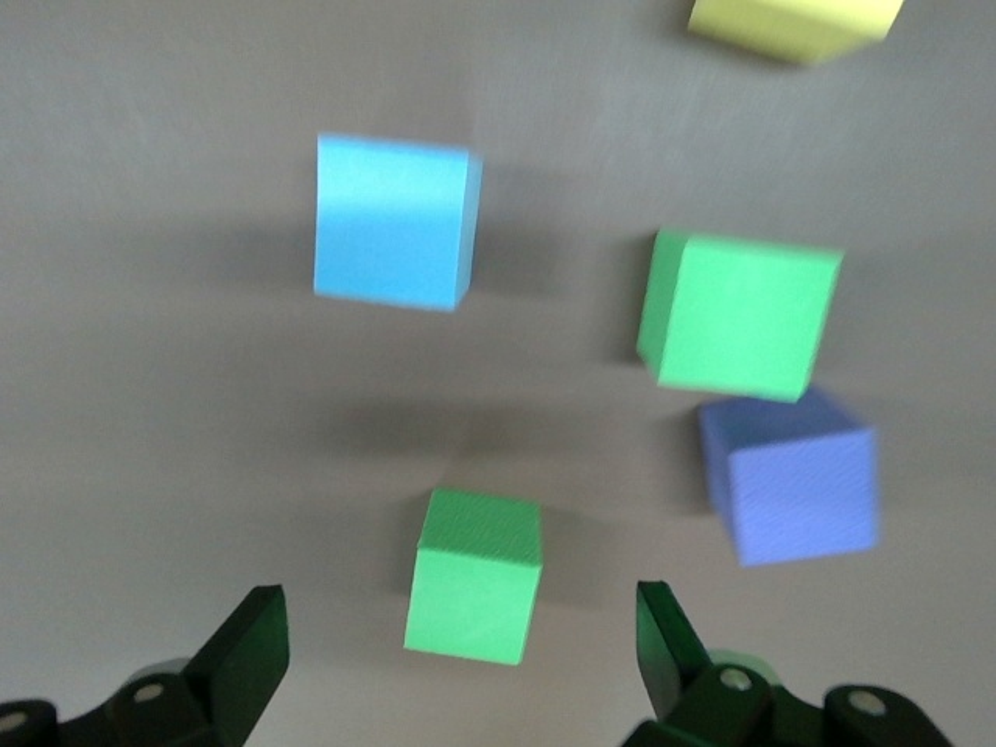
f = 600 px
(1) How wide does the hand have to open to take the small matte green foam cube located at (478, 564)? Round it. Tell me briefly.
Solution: Probably around 6 cm.
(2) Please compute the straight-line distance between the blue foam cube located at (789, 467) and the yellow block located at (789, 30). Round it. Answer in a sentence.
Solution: The distance is about 18 cm.
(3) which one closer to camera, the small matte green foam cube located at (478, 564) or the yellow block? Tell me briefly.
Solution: The yellow block, by the look of it.
